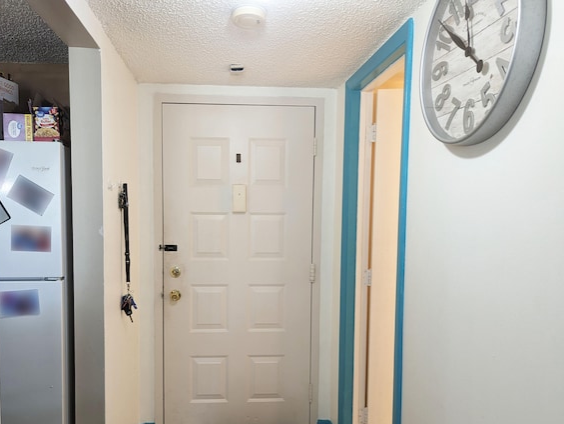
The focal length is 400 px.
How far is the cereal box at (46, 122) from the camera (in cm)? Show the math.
Edge pixels: (46, 106), (46, 141)
Real size ≈ 14.9 cm
Size in the image = 141 - 106 = 35 px
Distance from the camera = focal length * real size / size in the image = 400 * 14.9 / 35 = 170.3 cm
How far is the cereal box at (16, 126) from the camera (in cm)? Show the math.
Edge pixels: (2, 126), (33, 126)
Real size ≈ 13.0 cm
Size in the image = 33 - 2 = 31 px
Distance from the camera = focal length * real size / size in the image = 400 * 13.0 / 31 = 167.7 cm
